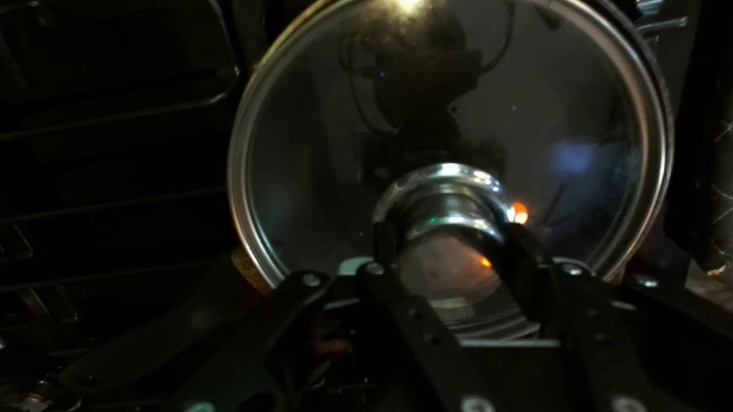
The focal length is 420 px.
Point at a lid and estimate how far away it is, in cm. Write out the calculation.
Location: (507, 87)
Edges: (231, 144), (670, 131)
Apparent size = sqrt((670 - 231)**2 + (144 - 131)**2) = 439 px
Actual size ~ 17.9 cm
Depth = focal length * actual size / apparent size = 420 * 17.9 / 439 = 17.1 cm
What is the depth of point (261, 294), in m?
0.227
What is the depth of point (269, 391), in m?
0.082
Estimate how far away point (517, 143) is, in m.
0.183
